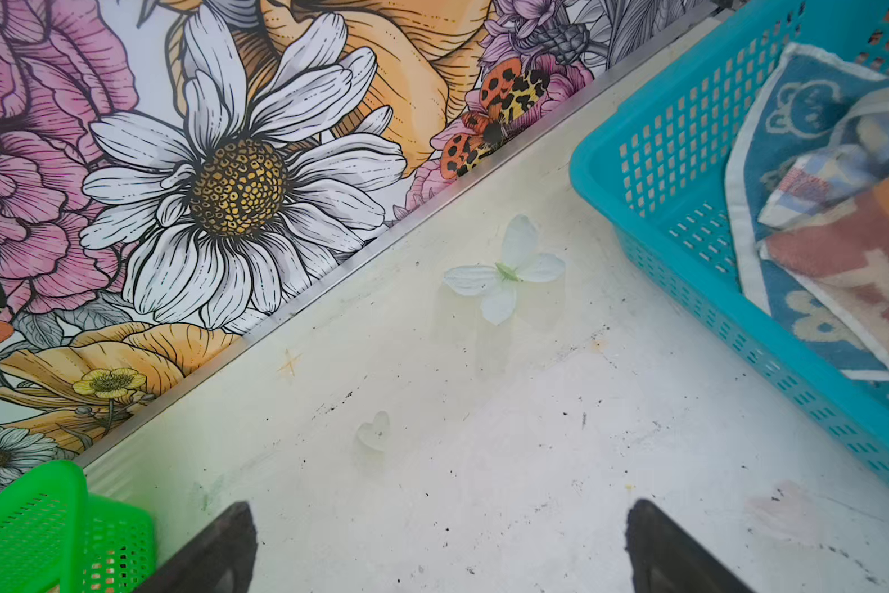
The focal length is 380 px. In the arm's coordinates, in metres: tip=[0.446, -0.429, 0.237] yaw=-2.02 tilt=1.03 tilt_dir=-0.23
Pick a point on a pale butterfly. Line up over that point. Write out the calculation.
Pale butterfly: pixel (495, 281)
Going straight down, the gripper lands at: (540, 536)
Error right in the picture ≈ -0.015 m
Error up in the picture ≈ 0.205 m
Picture right, in the arm's axes = (cos(yaw), sin(yaw)) = (cos(-2.02), sin(-2.02)) = (-0.434, -0.901)
Picture up, in the arm's axes = (-sin(yaw), cos(yaw)) = (0.901, -0.434)
Move = error right × picture right + error up × picture up = -0.015 × (-0.434, -0.901) + 0.205 × (0.901, -0.434) = (0.191, -0.075) m
Target = tip + move = (0.446, -0.429) + (0.191, -0.075) = (0.637, -0.504) m
Length of the move = √(0.191² + (-0.075)²) = 0.205 m
Lined up before moving (within 0.02 m)? 0.205 ≥ 0.02, so no
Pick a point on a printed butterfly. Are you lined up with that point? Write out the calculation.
Printed butterfly: pixel (510, 90)
Going straight down, the gripper lands at: (540, 536)
Error right in the picture ≈ 0.028 m (measured parallel to the ground, though from here the point appears left of the landing spot)
Error up in the picture ≈ 0.401 m
Picture right, in the arm's axes = (cos(yaw), sin(yaw)) = (cos(-2.02), sin(-2.02)) = (-0.434, -0.901)
Picture up, in the arm's axes = (-sin(yaw), cos(yaw)) = (0.901, -0.434)
Move = error right × picture right + error up × picture up = 0.028 × (-0.434, -0.901) + 0.401 × (0.901, -0.434) = (0.349, -0.199) m
Target = tip + move = (0.446, -0.429) + (0.349, -0.199) = (0.795, -0.628) m
Length of the move = √(0.349² + (-0.199)²) = 0.402 m
Lined up (within 0.02 m)? 0.402 ≥ 0.02, so no
